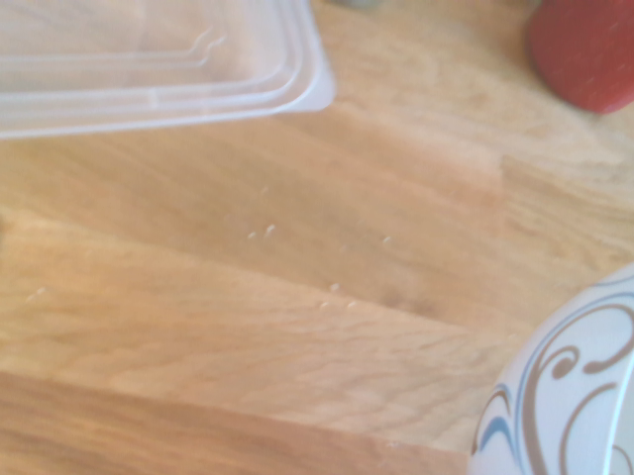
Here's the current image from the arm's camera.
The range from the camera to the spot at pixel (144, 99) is 0.217 meters.
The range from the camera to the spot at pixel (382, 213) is 0.248 meters.
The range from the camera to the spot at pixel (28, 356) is 0.168 meters.
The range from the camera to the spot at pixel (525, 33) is 0.350 meters.
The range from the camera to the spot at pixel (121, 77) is 0.216 meters.
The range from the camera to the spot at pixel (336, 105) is 0.261 meters.
